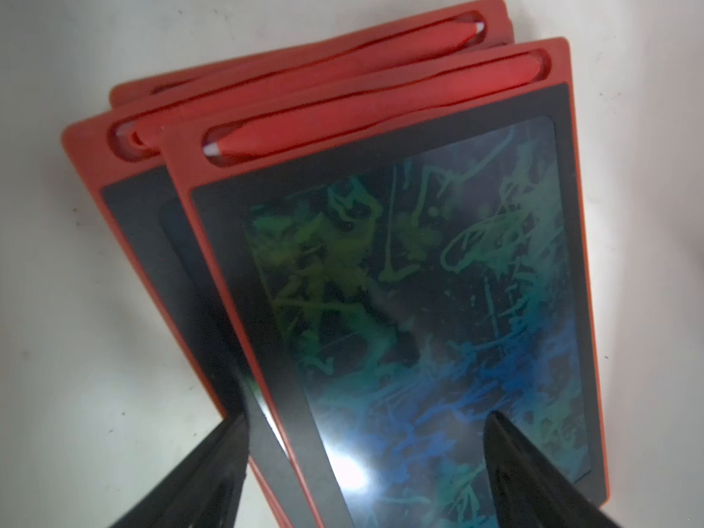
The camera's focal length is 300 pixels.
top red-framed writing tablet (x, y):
column 411, row 297
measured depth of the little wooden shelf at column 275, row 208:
not visible
